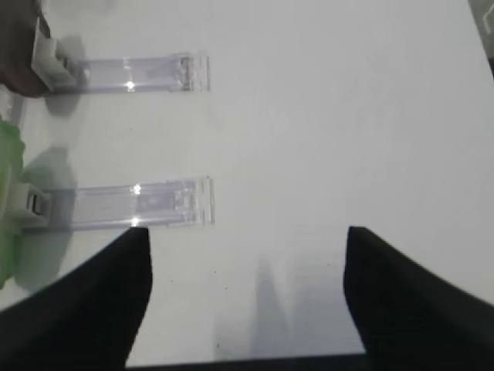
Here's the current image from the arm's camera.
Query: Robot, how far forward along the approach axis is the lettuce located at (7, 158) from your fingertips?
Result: The forward distance from the fingertips along the gripper's axis to the lettuce located at (7, 158) is 150 millimetres.
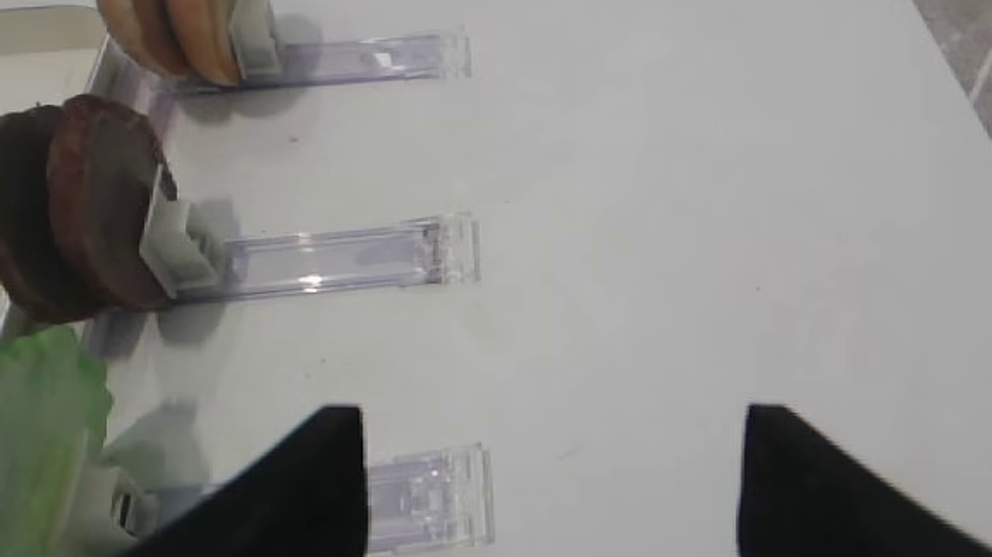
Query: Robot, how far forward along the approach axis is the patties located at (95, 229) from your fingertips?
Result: The forward distance from the fingertips along the gripper's axis to the patties located at (95, 229) is 204 millimetres.
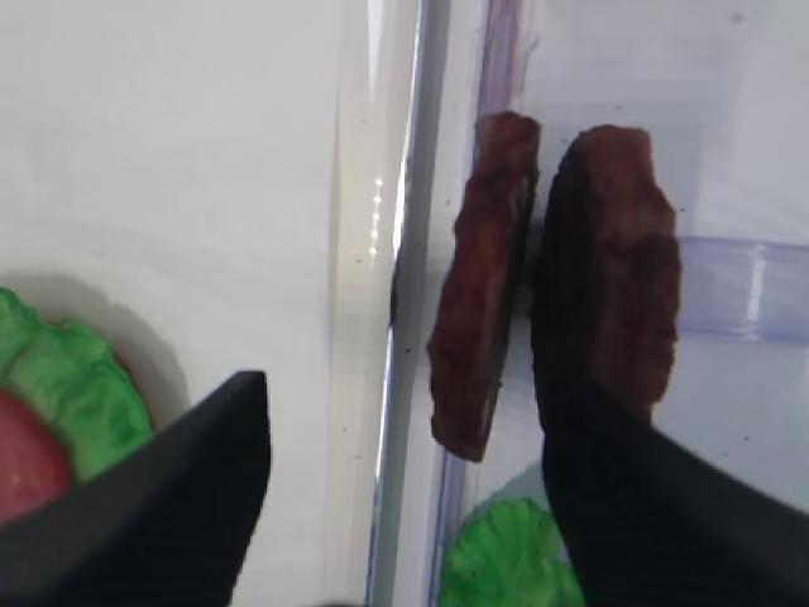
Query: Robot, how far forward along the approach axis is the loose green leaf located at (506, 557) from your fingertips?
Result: The forward distance from the fingertips along the gripper's axis to the loose green leaf located at (506, 557) is 60 millimetres.
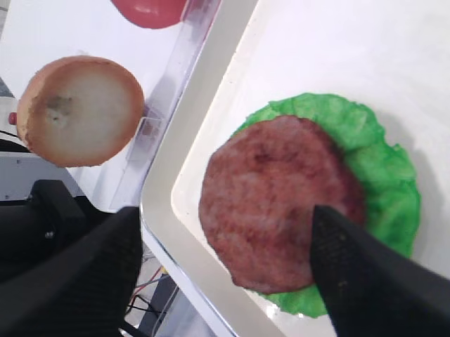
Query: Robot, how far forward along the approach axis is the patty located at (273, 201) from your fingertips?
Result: The forward distance from the fingertips along the gripper's axis to the patty located at (273, 201) is 44 millimetres.
